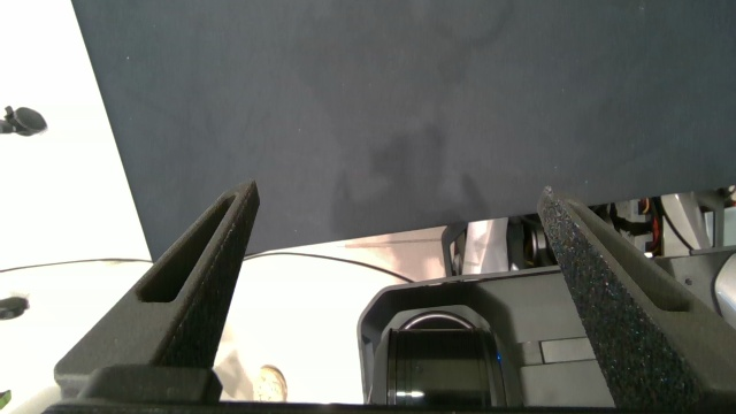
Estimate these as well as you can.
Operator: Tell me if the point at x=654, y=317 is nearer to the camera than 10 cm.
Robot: yes
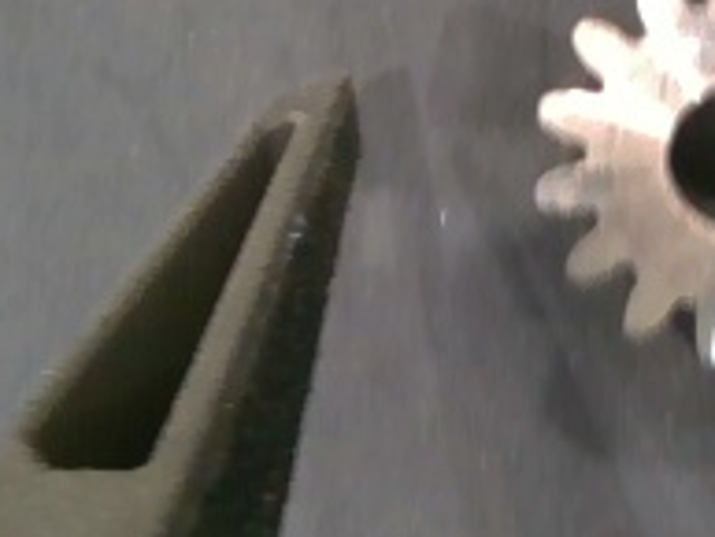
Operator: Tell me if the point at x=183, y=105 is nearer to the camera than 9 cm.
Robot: no
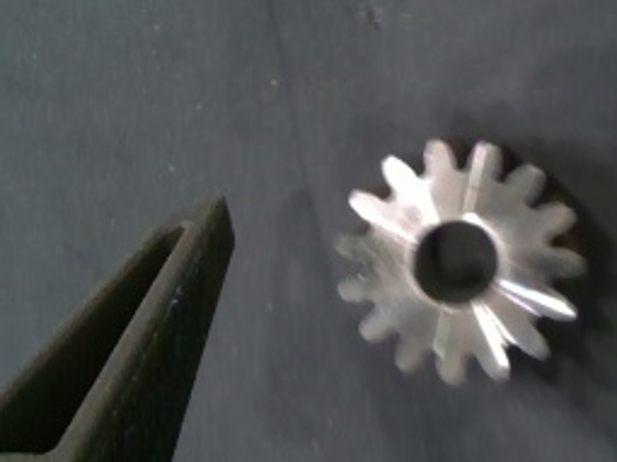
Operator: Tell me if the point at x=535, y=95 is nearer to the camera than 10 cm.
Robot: no
